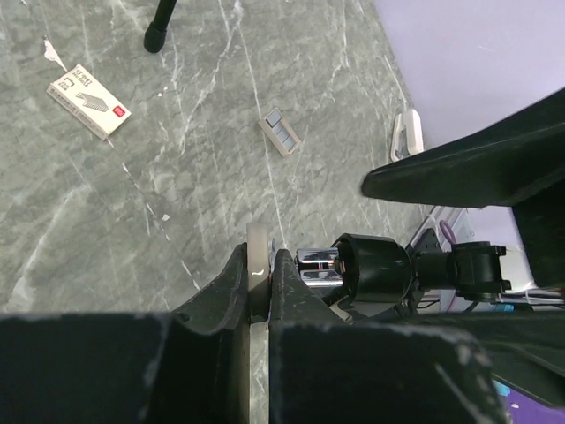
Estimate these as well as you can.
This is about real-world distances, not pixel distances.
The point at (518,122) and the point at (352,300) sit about 3.3 inches from each other.
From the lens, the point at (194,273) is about 13.1 inches away.
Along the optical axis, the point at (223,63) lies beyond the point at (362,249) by 10.6 inches.
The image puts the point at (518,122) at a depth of 4.6 inches.
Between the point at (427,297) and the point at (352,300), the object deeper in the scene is the point at (427,297).
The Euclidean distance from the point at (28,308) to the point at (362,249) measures 9.7 inches.
